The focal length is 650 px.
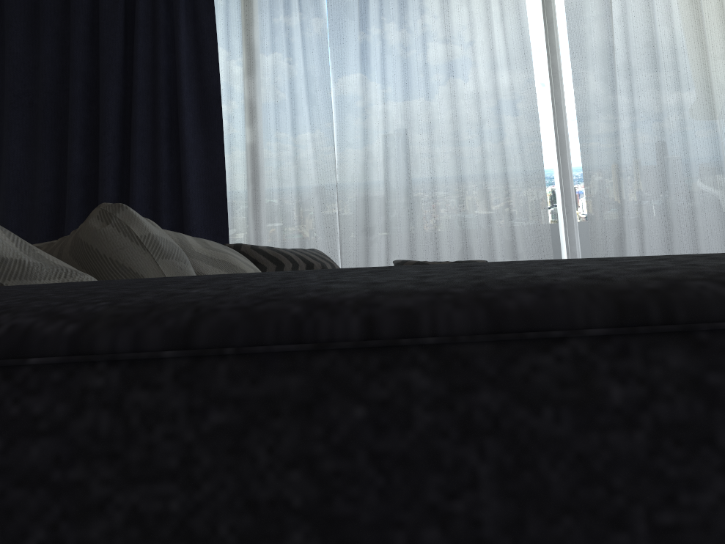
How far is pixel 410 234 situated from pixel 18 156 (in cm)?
223

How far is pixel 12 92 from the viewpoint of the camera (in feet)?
11.8

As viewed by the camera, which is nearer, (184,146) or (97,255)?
(97,255)

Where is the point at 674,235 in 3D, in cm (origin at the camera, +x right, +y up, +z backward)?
(157, 18, -325)

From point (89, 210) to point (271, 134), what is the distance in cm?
110

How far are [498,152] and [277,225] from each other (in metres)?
1.25

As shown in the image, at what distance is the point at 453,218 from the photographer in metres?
3.45

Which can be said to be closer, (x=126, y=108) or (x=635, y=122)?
(x=635, y=122)

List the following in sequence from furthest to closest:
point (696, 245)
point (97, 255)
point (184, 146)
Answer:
point (184, 146) → point (696, 245) → point (97, 255)

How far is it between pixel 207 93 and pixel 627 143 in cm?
227

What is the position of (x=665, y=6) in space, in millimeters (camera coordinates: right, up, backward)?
(1602, 1399, -3309)

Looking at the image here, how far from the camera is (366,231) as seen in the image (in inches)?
135

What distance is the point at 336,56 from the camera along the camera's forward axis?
3522 mm

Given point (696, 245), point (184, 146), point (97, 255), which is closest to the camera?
point (97, 255)

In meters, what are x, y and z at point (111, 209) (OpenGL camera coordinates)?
(-0.30, 0.08, -0.78)

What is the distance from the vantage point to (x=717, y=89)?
130 inches

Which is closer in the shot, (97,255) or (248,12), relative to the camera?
(97,255)

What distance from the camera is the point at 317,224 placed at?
3.52 meters

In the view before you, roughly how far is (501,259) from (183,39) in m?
2.13

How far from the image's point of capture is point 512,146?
11.3 feet

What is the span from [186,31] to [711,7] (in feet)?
9.34

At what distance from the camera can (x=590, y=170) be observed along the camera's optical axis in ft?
10.9

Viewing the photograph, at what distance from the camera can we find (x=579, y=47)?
3342 mm
